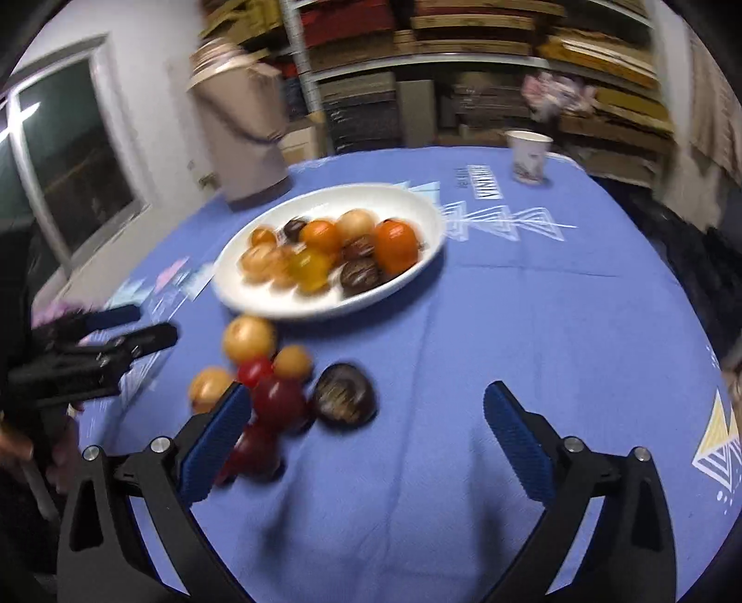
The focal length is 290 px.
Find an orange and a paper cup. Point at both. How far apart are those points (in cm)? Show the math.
Orange: at (398, 246), depth ~ 22.0 cm
Paper cup: at (529, 147), depth ~ 34.4 cm
Gap across the image ~ 30.7 cm
Depth gap = 34.4 - 22.0 = 12.4 cm
Total distance = sqrt(gap across the image**2 + depth gap**2) = sqrt(30.7**2 + 12.4**2) = 33.1 cm
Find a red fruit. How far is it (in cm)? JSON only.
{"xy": [279, 402], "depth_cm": 16.0}
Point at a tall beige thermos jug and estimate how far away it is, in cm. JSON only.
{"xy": [238, 95], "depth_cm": 37.8}
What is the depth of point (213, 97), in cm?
35.5
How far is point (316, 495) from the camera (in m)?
0.14
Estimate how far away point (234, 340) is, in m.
0.20
